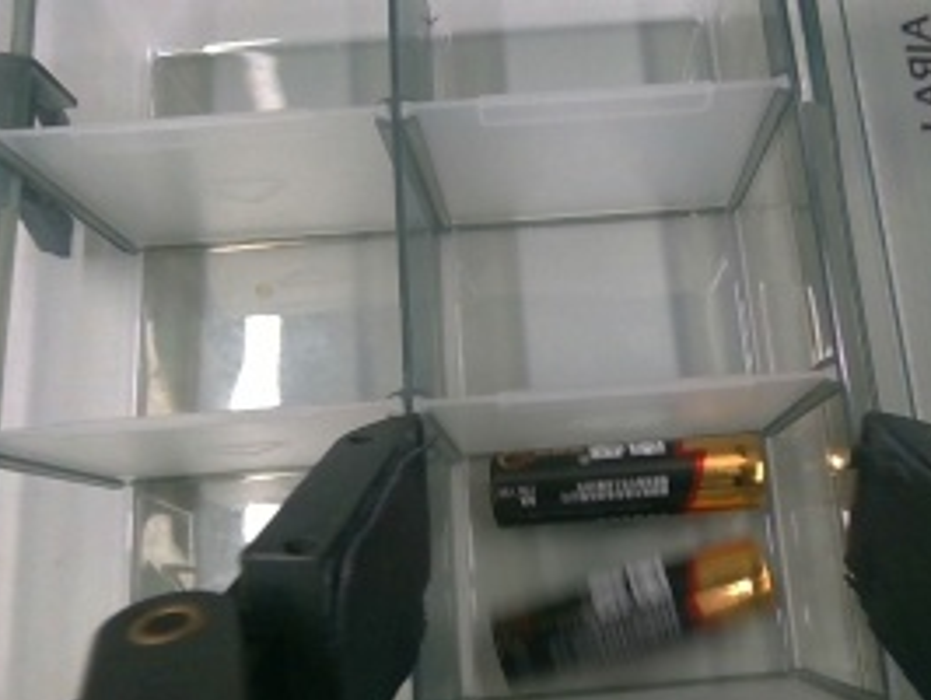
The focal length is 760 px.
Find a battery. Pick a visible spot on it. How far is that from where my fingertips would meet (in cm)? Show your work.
Where the fingertips would meet: at (636, 464), depth ≈ 11.2 cm
Battery: at (694, 474), depth ≈ 13.6 cm
Forward = object depth − fingertip depth = 13.6 − 11.2 = 2.4 cm
Right of the fingertips ≈ 1.2 cm
Down from the fingertips ≈ 0.3 cm
Total distance = √(forward² + right² + down²) = √(2.4² + 1.2² + 0.3²) = 2.7 cm
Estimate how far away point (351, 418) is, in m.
0.100
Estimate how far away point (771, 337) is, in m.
0.155
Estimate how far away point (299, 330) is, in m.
0.155
